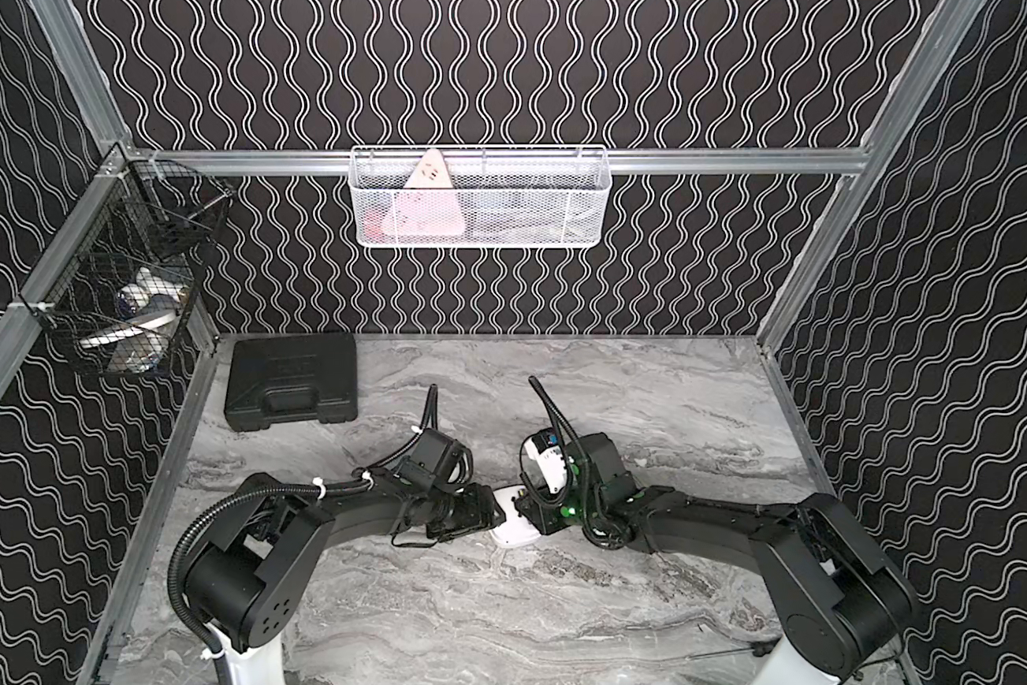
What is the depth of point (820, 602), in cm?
47.5
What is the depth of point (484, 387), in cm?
115.5
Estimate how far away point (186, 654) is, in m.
0.841
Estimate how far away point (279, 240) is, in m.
1.099
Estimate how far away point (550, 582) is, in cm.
90.5
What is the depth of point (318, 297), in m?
1.207
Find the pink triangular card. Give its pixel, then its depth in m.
(427, 206), 0.882 m
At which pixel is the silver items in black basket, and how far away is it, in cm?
(145, 307), 87.7 cm
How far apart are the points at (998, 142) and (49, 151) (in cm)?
122.9
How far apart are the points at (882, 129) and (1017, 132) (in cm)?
22.1
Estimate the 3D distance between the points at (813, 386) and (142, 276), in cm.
120.4
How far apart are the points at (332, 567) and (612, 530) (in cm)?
45.2
